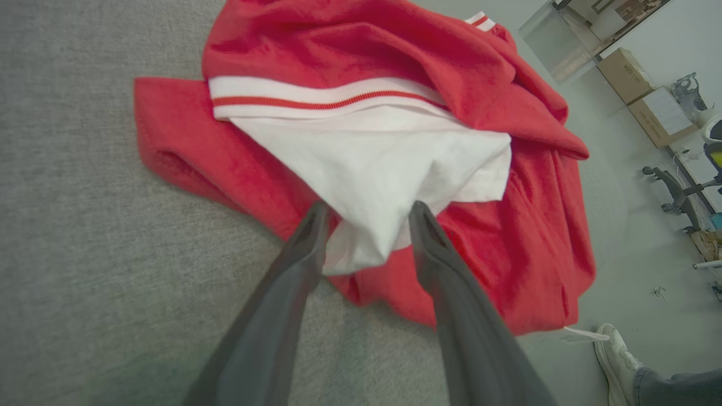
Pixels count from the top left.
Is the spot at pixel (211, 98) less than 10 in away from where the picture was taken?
yes
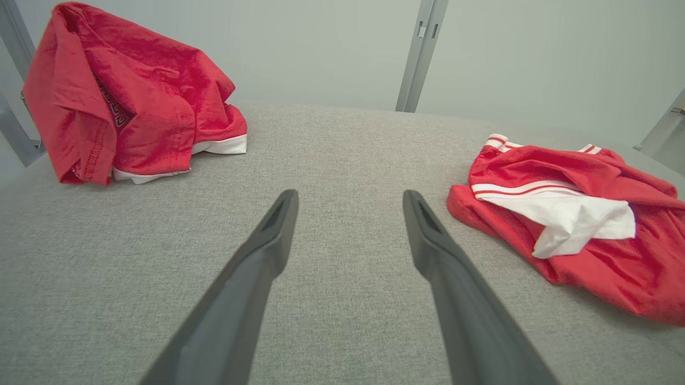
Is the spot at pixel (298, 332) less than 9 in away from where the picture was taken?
yes
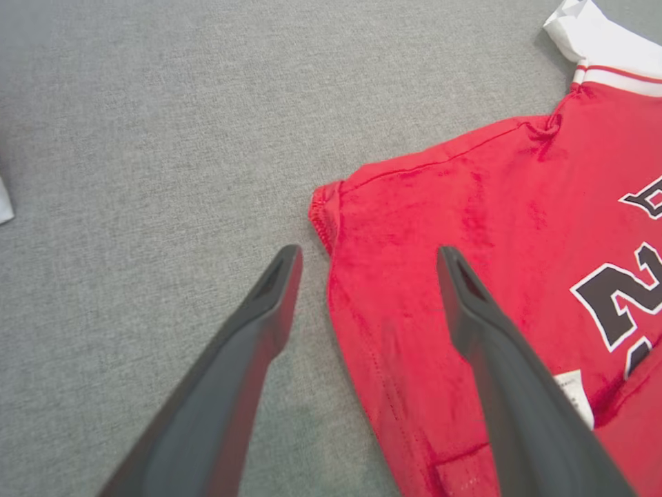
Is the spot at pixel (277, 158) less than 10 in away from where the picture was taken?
yes
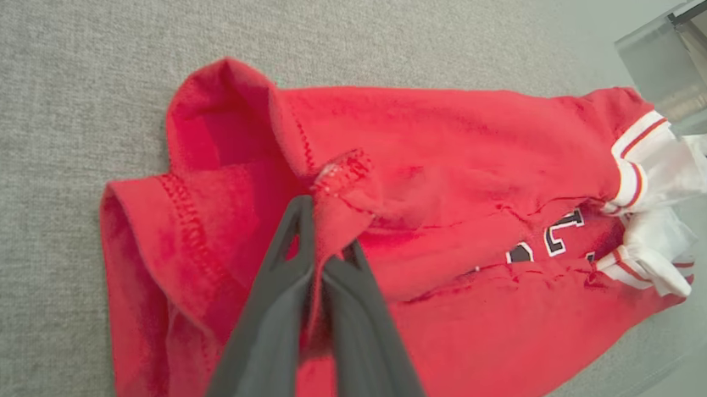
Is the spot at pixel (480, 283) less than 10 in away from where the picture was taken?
yes
